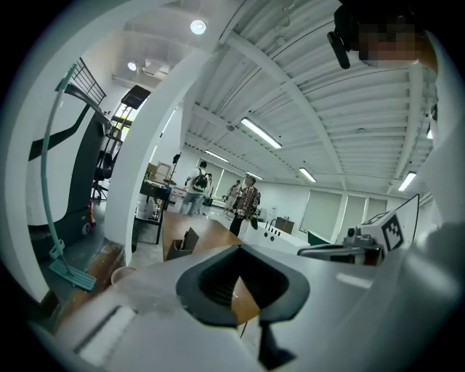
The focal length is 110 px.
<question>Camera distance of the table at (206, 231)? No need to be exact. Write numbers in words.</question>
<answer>eighty-three centimetres</answer>
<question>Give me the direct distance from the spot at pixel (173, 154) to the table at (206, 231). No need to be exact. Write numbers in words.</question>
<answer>five hundred forty-seven centimetres</answer>
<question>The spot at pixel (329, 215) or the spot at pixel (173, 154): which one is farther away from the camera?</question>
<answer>the spot at pixel (173, 154)</answer>
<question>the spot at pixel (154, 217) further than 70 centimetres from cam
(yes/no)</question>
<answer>yes</answer>
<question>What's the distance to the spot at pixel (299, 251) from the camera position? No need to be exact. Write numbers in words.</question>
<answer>sixteen centimetres</answer>
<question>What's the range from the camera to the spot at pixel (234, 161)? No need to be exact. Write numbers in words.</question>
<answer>five hundred six centimetres</answer>
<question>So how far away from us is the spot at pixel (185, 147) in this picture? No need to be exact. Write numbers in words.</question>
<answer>five hundred twelve centimetres</answer>
